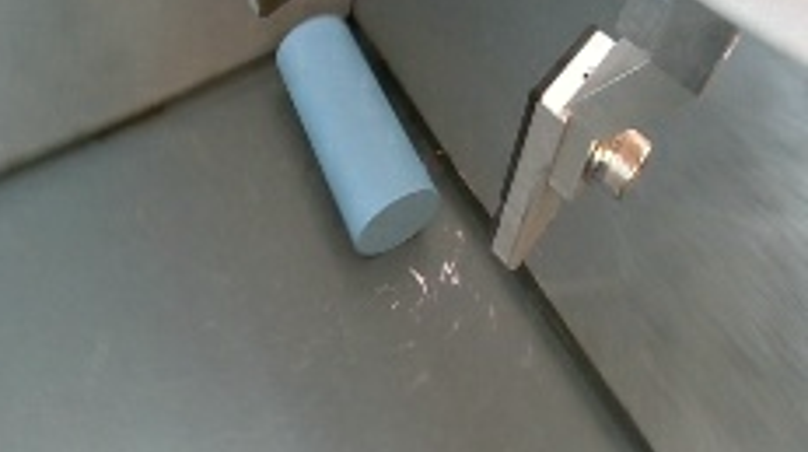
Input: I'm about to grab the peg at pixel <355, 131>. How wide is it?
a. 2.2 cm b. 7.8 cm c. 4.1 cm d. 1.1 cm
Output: c
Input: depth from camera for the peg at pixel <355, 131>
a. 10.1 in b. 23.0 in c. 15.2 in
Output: a
